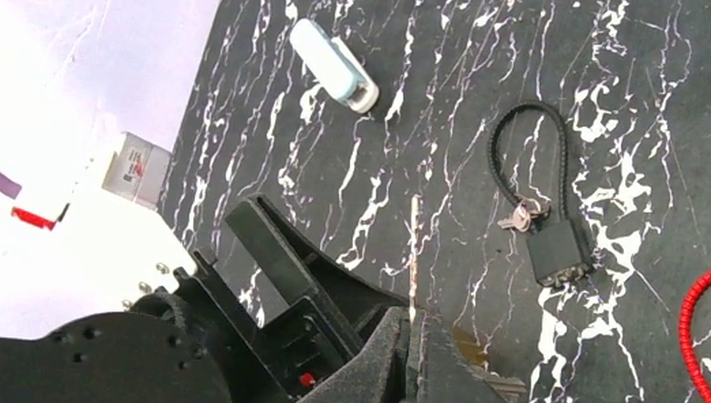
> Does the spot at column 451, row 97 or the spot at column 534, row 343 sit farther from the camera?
The spot at column 451, row 97.
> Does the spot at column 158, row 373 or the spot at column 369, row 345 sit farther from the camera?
The spot at column 158, row 373.
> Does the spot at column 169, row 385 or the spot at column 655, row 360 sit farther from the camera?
The spot at column 655, row 360.
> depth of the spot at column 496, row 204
~40.7cm.
